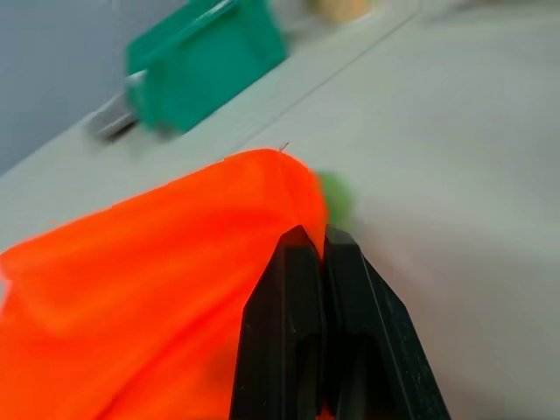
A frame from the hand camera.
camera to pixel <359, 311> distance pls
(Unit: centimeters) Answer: 6.2 cm
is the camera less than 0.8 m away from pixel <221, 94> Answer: Yes
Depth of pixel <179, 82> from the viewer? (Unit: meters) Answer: 0.333 m
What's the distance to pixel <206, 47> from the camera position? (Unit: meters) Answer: 0.328 m
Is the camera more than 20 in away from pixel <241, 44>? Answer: No
